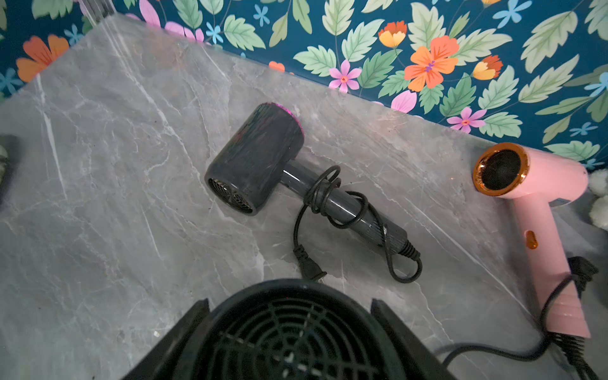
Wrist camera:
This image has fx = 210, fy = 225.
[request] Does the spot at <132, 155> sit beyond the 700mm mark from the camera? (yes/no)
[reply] no
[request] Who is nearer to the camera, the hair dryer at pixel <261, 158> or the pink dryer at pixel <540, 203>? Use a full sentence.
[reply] Depth-wise, of the hair dryer at pixel <261, 158> and the pink dryer at pixel <540, 203>, the nearer is the hair dryer.
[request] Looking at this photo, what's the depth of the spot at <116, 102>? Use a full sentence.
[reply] The spot at <116, 102> has a depth from the camera of 304mm.
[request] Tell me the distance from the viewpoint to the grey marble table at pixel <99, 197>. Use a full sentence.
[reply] The z-distance from the camera to the grey marble table at pixel <99, 197> is 245mm.
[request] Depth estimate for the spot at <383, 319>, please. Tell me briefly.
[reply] The spot at <383, 319> appears at a camera distance of 76mm.
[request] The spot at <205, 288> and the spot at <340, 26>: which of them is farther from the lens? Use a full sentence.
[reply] Given the spot at <205, 288> and the spot at <340, 26>, the farther one from the lens is the spot at <340, 26>.
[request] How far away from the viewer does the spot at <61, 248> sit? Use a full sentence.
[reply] Along the camera's viewing axis, the spot at <61, 248> is 218mm out.
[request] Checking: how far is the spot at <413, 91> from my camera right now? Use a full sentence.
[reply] The distance between the lens and the spot at <413, 91> is 382mm.
